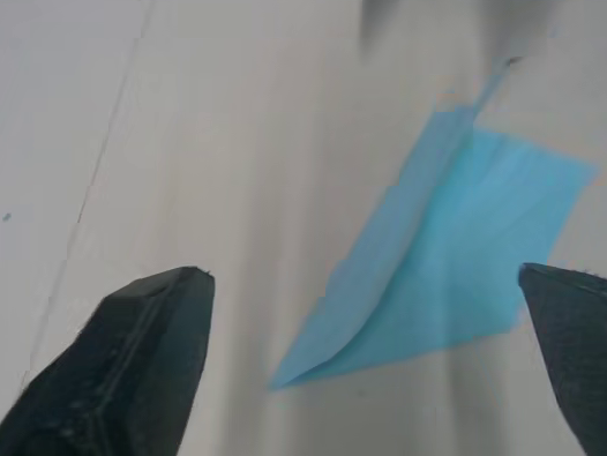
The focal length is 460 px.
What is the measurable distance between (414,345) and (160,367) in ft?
0.413

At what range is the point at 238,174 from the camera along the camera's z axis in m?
0.227

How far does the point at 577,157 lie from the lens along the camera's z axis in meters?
0.188

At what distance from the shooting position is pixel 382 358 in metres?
0.174

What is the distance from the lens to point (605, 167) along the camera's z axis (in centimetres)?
18.2

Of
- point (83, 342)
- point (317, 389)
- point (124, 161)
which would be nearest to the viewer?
point (83, 342)

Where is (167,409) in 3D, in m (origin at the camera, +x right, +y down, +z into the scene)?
(-0.021, 0.028, 0.070)

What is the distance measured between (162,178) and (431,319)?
15.0cm

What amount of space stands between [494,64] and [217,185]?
14.6 centimetres

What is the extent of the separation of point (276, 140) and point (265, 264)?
2.63 inches

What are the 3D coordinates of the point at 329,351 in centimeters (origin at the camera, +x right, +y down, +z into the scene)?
(1.0, 4.9, 18.0)

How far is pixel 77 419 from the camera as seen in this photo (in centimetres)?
5.4

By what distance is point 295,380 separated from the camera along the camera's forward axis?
0.584ft

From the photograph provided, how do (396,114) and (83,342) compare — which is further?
(396,114)

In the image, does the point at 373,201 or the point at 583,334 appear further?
the point at 373,201

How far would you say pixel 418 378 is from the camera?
0.166 meters

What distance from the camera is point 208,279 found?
9.6cm

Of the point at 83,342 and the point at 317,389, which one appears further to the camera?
the point at 317,389

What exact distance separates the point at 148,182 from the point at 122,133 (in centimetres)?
4.2

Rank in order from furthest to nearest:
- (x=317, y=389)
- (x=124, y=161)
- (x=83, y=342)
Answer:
(x=124, y=161)
(x=317, y=389)
(x=83, y=342)

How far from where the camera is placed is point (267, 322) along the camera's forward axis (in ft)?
0.631

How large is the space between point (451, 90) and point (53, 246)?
0.212 metres

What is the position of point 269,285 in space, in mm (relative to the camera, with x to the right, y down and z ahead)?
(-15, 25, 200)
